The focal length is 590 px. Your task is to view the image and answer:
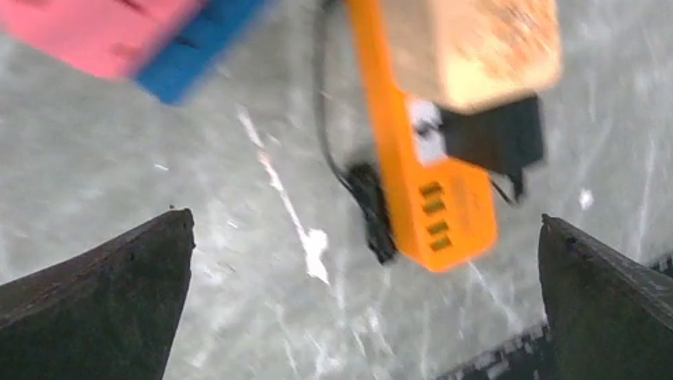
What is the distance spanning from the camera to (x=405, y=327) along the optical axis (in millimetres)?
374

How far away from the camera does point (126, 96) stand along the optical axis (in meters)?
0.297

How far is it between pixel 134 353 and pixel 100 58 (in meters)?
0.103

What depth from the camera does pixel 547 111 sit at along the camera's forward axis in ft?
1.132

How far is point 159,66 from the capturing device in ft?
0.694

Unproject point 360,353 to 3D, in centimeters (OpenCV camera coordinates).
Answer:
(1.6, 10.1, 37.3)

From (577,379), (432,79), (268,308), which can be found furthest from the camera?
(268,308)

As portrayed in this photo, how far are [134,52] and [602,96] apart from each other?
10.98 inches

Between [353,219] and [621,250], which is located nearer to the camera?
[353,219]

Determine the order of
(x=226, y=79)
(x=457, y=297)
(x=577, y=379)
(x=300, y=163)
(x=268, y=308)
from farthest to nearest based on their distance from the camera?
(x=457, y=297)
(x=268, y=308)
(x=300, y=163)
(x=226, y=79)
(x=577, y=379)

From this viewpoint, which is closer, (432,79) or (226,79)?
(432,79)

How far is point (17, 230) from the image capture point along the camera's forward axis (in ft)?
1.011

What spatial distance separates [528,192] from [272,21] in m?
0.186

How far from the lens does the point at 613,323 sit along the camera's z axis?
9.7 centimetres

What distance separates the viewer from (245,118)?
1.024ft

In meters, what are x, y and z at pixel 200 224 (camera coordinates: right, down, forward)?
(-0.072, 0.018, 0.326)

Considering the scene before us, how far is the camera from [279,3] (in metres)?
0.297

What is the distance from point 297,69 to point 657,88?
229 mm

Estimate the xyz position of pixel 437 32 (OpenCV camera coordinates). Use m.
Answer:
(0.039, -0.060, 0.220)

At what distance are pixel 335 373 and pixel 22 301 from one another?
302mm

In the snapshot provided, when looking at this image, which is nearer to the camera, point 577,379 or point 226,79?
point 577,379

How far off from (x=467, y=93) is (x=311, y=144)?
116 mm

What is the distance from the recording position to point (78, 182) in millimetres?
306
